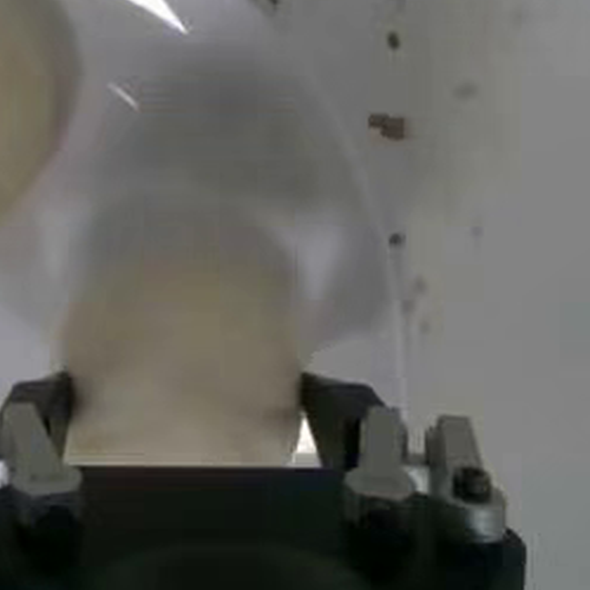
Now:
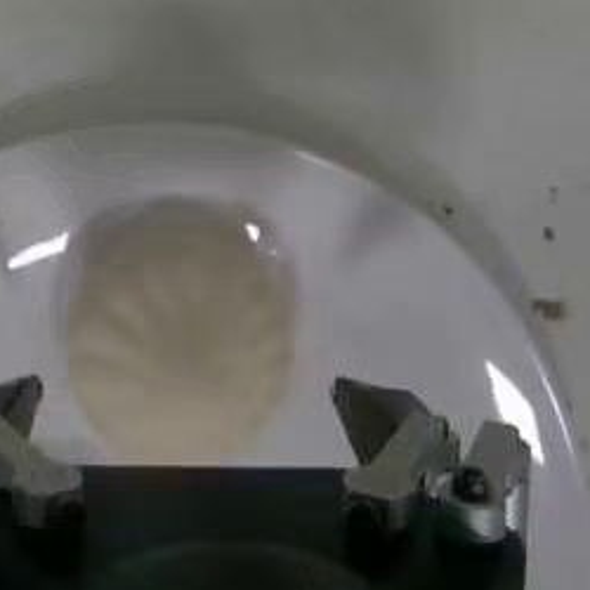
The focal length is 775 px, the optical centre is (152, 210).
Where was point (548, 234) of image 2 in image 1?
[393, 41]
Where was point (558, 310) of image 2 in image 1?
[399, 129]
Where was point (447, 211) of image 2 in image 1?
[272, 1]
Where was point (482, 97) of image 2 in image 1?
out of view
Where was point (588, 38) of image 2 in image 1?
out of view
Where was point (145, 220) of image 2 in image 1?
out of view
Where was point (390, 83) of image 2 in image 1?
out of view
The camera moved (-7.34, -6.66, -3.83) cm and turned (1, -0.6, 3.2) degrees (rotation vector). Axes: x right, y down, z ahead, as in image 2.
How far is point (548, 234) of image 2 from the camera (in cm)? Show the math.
In image 1: (393, 41)
Lens distortion: small
Without the rotation = (393, 41) rotated by (-1, 0.6, -3.2) degrees = (392, 41)
Shift in y = 41 − 234 = -193 px
Pixels from centre = 41 − 210 = -169 px
Depth = (focal length × move down − pixels from centre × move ahead) / shift = (775 × (-6.66) − (-169) × (-3.83)) / (-193) = (-5161.5 − 647.27) / (-193) = -5808.77 / (-193) = 30.1 cm
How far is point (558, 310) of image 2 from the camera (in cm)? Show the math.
In image 1: (399, 129)
Lens distortion: small
Without the rotation = (399, 129) rotated by (-1, 0.6, -3.2) degrees = (403, 128)
Shift in y = 128 − 310 = -182 px
Pixels from centre = 128 − 210 = -82 px
Depth = (focal length × move down − pixels from centre × move ahead) / shift = (775 × (-6.66) − (-82) × (-3.83)) / (-182) = (-5161.5 − 314.06) / (-182) = -5475.56 / (-182) = 30.1 cm
